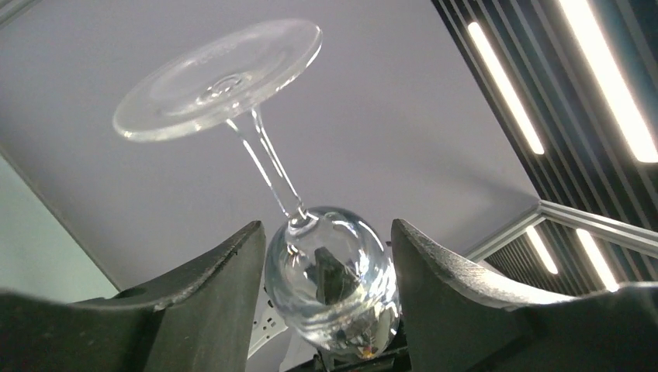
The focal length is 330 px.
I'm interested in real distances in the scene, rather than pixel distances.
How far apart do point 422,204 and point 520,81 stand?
7.006 feet

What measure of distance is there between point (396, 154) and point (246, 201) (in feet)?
1.22

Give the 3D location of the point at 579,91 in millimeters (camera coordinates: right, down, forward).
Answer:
(1518, -588, 2021)

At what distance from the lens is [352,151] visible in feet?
2.57

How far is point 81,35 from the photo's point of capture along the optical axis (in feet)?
2.32

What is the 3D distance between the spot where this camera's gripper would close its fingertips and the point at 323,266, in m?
0.02

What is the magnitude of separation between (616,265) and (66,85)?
374.1cm

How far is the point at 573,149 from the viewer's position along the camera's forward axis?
235.5 centimetres

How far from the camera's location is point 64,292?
2.002 feet

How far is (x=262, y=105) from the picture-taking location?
0.75 m

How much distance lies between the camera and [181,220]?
2.570ft

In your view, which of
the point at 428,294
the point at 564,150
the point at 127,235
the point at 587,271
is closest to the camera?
the point at 428,294

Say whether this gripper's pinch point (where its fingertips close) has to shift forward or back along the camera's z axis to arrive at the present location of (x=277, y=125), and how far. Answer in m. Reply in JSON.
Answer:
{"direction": "forward", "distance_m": 0.613}

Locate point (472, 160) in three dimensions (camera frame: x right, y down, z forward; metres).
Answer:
(0.343, -0.065, 0.810)

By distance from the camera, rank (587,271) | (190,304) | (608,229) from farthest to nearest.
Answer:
(587,271) > (608,229) > (190,304)

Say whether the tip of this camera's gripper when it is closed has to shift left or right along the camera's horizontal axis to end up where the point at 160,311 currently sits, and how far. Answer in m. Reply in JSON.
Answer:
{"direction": "left", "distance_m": 0.027}

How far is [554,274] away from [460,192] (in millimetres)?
3978

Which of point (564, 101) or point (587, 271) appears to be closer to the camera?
point (564, 101)

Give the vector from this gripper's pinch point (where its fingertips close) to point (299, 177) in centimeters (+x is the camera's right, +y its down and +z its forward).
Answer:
(-7.1, -4.1, 63.5)

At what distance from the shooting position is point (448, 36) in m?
0.76

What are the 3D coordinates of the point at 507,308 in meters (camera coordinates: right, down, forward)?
(0.027, 0.019, 0.051)

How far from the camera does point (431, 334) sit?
0.294 feet

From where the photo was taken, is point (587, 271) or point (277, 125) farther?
point (587, 271)

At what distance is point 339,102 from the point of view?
0.76 meters

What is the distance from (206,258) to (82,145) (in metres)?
0.84

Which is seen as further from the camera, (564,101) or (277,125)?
(564,101)

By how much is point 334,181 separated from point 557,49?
1.98 m
